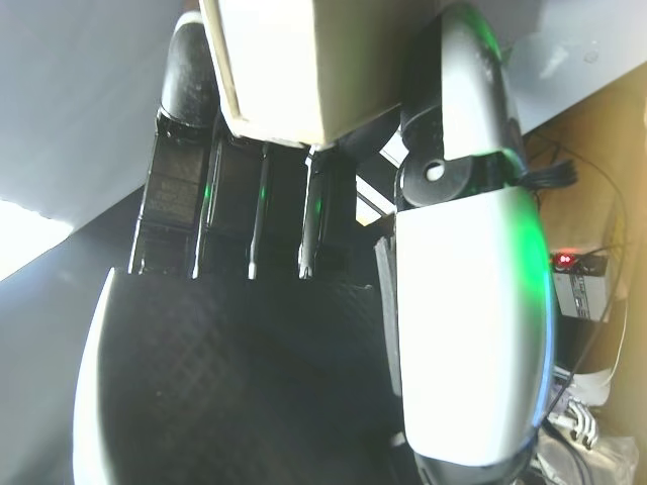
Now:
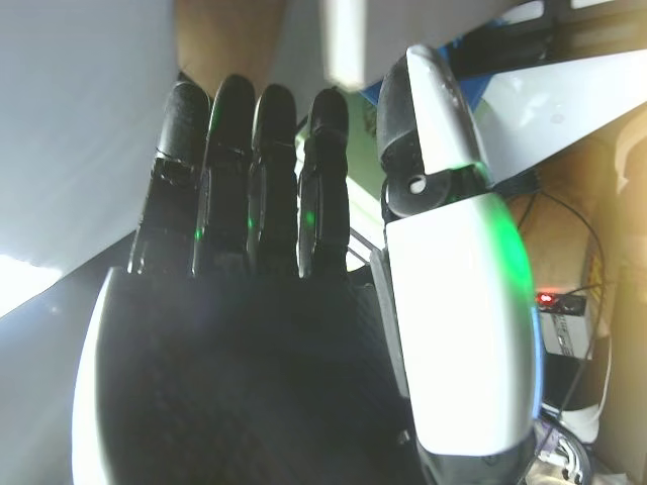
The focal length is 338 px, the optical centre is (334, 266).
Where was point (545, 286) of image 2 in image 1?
[565, 246]
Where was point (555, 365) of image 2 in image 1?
[569, 328]
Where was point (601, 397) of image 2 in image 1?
[614, 360]
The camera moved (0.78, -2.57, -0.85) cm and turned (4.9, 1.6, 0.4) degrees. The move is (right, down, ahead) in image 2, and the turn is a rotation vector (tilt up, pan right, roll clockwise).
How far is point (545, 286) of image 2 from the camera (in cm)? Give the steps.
In image 1: (565, 246)
Lens distortion: small
Without the rotation = (565, 246) rotated by (-4.9, -1.6, -0.4) degrees = (551, 273)
Shift in y = 273 - 286 = -13 px
Pixels from centre = 273 - 266 = 7 px
Depth = (focal length × move down - pixels from centre × move ahead) / shift = (338 × (-2.57) - 7 × (-0.85)) / (-13) = (-868.66 - (-5.95)) / (-13) = -862.71 / (-13) = 66.4 cm
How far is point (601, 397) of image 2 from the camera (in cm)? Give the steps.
In image 1: (614, 360)
Lens distortion: too large to triangulate
Depth by eye ≈ 76.1 cm
